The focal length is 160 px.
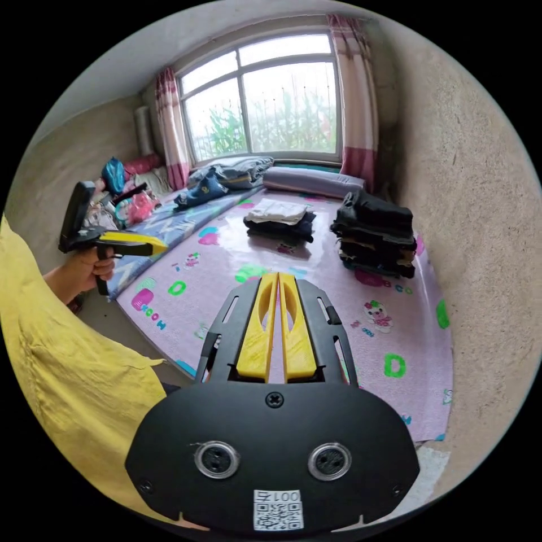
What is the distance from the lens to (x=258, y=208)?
889 mm

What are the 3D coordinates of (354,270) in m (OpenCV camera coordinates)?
(0.390, -0.034, 0.703)

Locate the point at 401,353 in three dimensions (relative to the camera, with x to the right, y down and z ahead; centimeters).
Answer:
(45.9, 27.1, 41.7)

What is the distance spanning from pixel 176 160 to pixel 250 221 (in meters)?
2.335

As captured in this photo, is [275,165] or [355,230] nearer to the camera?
[355,230]

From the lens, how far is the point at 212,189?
51.33 inches

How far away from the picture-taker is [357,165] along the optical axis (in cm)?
122.2

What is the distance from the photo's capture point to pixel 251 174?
1.395m

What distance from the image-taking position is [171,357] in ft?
1.540

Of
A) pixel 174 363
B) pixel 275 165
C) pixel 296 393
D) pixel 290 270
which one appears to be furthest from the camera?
pixel 275 165

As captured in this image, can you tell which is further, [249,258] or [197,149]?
[197,149]

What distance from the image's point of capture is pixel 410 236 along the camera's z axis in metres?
0.432

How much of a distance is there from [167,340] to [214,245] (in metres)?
0.609

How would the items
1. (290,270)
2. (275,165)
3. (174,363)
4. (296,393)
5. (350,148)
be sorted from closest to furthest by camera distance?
(296,393) → (174,363) → (290,270) → (350,148) → (275,165)

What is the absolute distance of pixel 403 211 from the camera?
1.395ft

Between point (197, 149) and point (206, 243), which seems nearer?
point (206, 243)

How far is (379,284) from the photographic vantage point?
631 mm

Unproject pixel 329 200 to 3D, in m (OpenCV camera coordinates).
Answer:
(0.524, -0.707, 1.320)

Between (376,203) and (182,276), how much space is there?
0.952 metres

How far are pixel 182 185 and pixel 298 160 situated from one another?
6.423ft

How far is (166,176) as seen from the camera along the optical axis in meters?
2.106

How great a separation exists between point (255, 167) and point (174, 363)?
1.723 metres

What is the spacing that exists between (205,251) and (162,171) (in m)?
2.536
